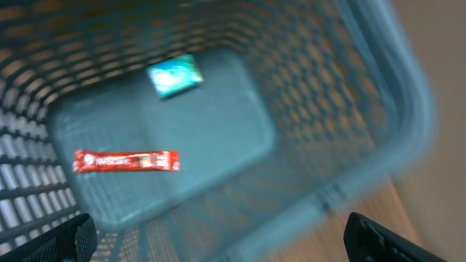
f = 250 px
[request] Which way should the wrist camera pan, right or left, to bring the red bar-shaped wrapper to the middle of the image?
(1) left (2) right
[reply] 1
[request] If the camera pans steadily, which direction, right or left, makes the red bar-shaped wrapper drop out of view soonest?
(1) right (2) left
[reply] 1
[request] In a left-right flipped copy of this image, is the teal packet at <173, 74> to the right or left of the gripper?
(1) left (2) right
[reply] 2
